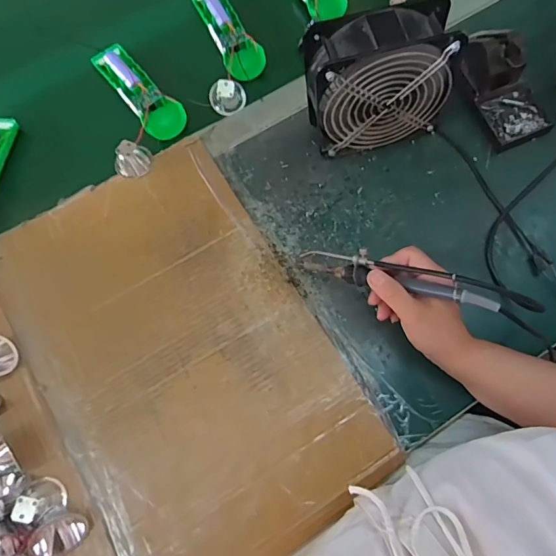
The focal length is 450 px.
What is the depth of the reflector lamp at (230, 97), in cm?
56.3
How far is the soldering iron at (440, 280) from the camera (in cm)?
41.1
